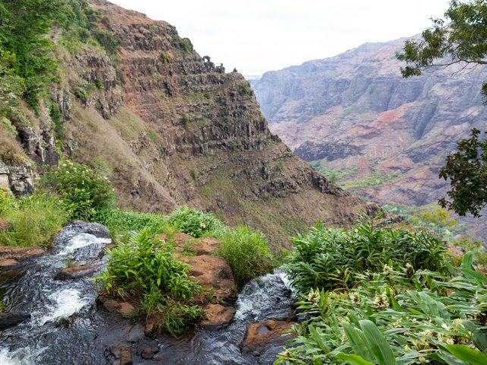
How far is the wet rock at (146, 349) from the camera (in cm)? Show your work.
Endpoints: (136, 349), (158, 349)
Real span ≈ 27.7 cm
Span in pixels = 158 − 136 = 22 px
Focal length ≈ 310 px
Distance from the camera = focal length × real span / span in pixels = 310 × 27.7 / 22 = 390.3 cm
